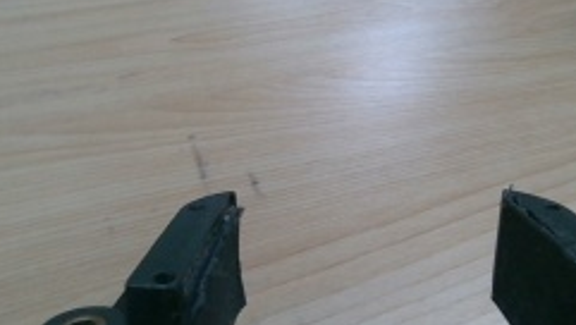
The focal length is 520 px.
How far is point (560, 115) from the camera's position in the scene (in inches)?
11.16

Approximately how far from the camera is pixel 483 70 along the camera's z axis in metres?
0.309

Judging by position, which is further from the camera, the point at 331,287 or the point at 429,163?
the point at 429,163

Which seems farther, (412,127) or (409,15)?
(409,15)

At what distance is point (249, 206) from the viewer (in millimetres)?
226

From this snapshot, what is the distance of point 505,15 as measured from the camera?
0.354 metres

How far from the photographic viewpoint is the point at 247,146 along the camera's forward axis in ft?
0.826

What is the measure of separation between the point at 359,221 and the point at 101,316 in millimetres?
166

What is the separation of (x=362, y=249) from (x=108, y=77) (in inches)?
6.47

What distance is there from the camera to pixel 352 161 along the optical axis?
24.9 cm

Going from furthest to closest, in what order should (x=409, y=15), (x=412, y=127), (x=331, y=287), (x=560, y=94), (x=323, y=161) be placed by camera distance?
(x=409, y=15)
(x=560, y=94)
(x=412, y=127)
(x=323, y=161)
(x=331, y=287)

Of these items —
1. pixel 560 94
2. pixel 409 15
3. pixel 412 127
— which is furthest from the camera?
pixel 409 15

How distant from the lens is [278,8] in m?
0.341

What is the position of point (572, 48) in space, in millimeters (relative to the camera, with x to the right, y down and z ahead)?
(184, -73, 331)

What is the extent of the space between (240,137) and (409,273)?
105 millimetres

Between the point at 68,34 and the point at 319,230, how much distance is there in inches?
7.60

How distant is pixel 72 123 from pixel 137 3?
0.111 m

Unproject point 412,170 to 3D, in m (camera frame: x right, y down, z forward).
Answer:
(0.060, 0.004, 0.247)

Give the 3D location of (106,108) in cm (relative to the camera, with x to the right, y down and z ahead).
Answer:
(-9.0, -2.6, 26.6)

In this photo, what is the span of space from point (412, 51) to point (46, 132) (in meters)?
0.207

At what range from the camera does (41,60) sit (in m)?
0.290

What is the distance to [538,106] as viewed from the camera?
0.945 ft
